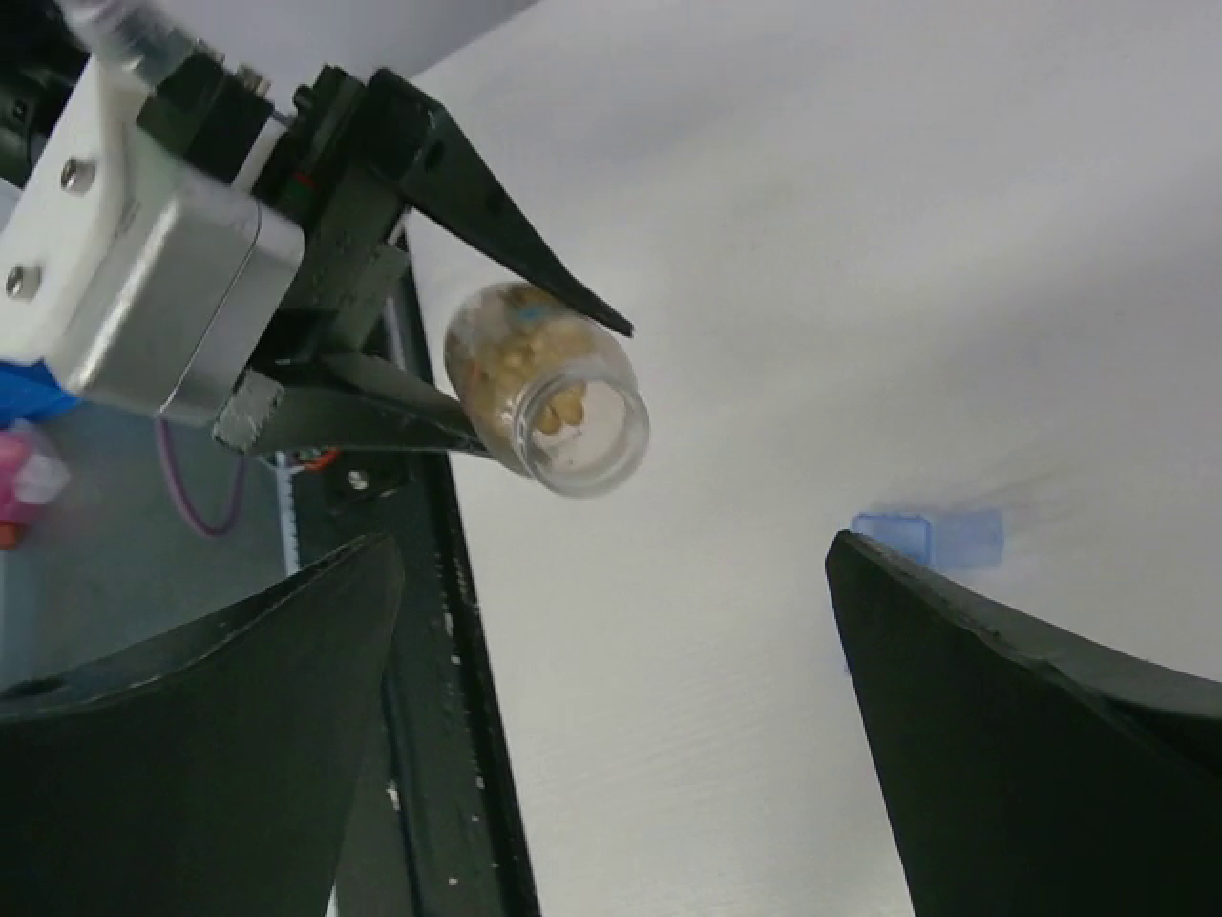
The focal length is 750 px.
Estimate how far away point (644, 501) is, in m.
0.469
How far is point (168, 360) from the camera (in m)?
0.130
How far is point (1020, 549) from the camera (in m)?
0.382
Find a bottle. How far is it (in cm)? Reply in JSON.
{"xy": [541, 377], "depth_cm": 20.1}
